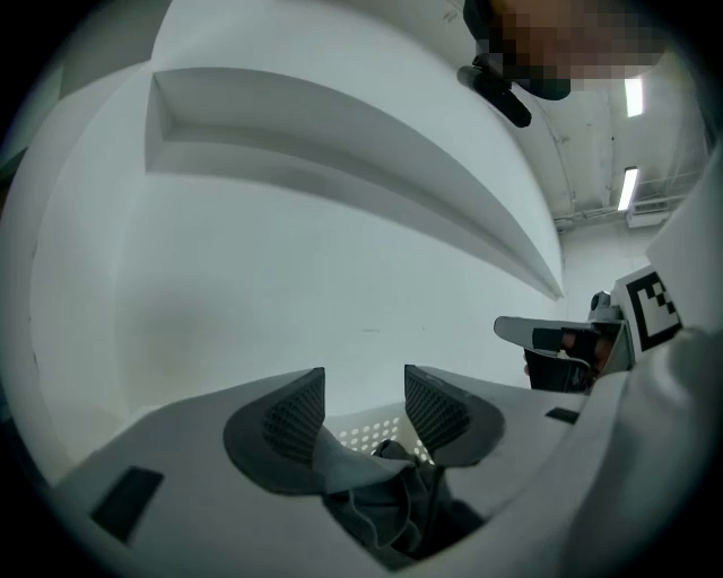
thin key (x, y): Not found
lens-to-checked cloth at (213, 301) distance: No checked cloth in this image
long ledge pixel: (338, 148)
